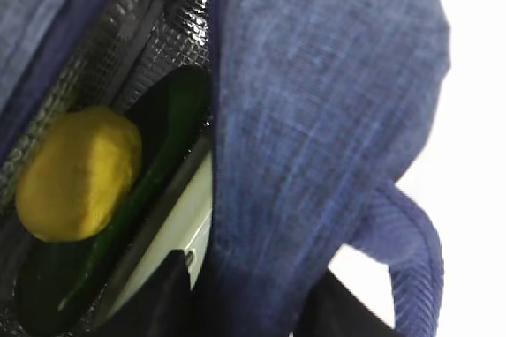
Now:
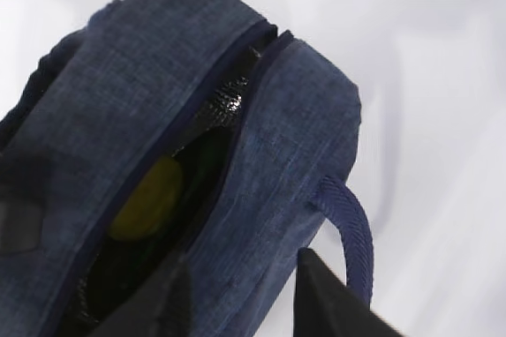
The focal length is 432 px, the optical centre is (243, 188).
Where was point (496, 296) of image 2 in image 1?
out of view
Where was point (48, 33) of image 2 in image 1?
out of view
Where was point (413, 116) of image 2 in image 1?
[458, 43]
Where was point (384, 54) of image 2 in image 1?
out of view
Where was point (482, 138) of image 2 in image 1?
out of view
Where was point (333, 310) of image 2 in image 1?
on the gripper
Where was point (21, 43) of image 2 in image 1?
out of view
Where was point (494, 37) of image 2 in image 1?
out of view
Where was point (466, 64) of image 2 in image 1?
out of view
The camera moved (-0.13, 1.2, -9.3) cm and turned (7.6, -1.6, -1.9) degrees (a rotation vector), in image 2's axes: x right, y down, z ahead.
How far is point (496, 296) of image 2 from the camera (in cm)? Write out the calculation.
In image 1: out of view, so can't triangulate
Estimated depth ~ 35.4 cm
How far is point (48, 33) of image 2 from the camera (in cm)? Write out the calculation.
In image 1: out of view, so can't triangulate
Estimated depth ~ 39.7 cm
